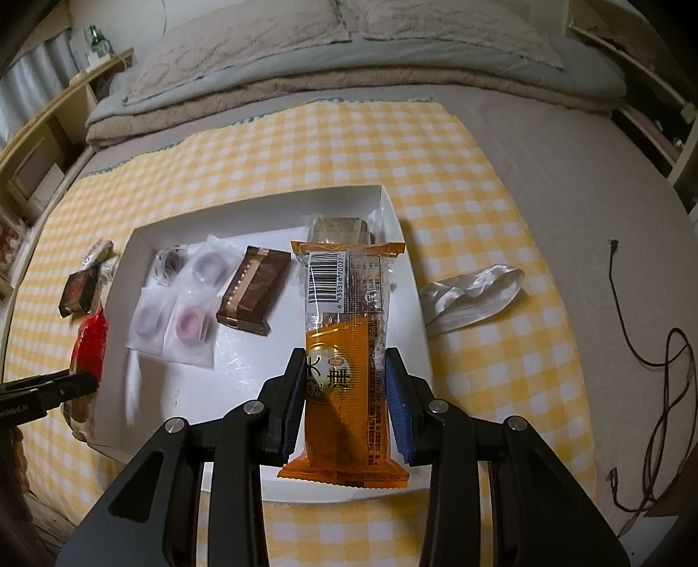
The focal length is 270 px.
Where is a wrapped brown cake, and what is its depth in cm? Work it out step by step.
Pixel: (338, 227)
Endpoints: (309, 230), (368, 230)
Apparent span = 368 - 309 = 59 px
Actual span ~ 5.6 cm
Depth = focal length * actual span / apparent span = 270 * 5.6 / 59 = 25.6 cm
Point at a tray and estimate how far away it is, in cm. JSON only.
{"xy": [144, 418], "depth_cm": 19.6}
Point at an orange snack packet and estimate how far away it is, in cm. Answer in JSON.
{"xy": [346, 344], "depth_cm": 9.8}
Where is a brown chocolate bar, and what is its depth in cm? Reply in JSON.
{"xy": [252, 290], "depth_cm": 24.5}
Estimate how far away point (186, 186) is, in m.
0.357
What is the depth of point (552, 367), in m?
0.189
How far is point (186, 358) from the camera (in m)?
0.226
